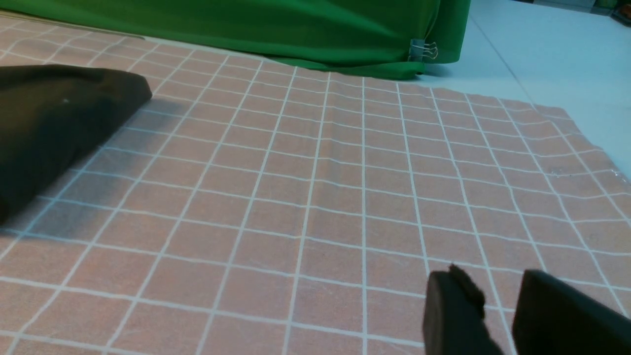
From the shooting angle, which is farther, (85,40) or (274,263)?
(85,40)

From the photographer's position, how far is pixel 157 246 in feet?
1.06

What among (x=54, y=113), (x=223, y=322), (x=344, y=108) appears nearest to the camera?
(x=223, y=322)

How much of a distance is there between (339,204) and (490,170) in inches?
7.16

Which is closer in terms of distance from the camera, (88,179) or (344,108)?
(88,179)

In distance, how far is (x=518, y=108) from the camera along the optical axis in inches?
24.26

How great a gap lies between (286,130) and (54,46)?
1.131ft

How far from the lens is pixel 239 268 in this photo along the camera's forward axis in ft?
1.03

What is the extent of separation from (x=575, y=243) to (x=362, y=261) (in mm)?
189

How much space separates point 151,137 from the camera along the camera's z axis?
444mm

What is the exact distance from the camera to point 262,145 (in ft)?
1.50

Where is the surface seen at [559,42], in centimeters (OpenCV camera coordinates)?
(48.8, -29.8, 93.4)

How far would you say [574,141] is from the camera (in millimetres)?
549

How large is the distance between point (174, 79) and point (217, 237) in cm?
30.3

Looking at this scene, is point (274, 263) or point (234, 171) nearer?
point (274, 263)

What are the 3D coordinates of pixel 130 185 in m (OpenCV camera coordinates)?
(-0.164, 0.000, 0.380)

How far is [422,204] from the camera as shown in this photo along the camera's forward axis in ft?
1.32

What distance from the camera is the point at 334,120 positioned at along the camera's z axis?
0.52 meters

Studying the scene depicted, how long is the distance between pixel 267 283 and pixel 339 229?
0.08 m

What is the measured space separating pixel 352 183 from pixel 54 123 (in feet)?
0.82

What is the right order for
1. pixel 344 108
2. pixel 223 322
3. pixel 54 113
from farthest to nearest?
1. pixel 344 108
2. pixel 54 113
3. pixel 223 322

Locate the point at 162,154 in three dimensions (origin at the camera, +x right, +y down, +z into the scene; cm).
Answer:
(-15.3, -2.9, 42.2)

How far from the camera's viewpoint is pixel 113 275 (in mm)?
297
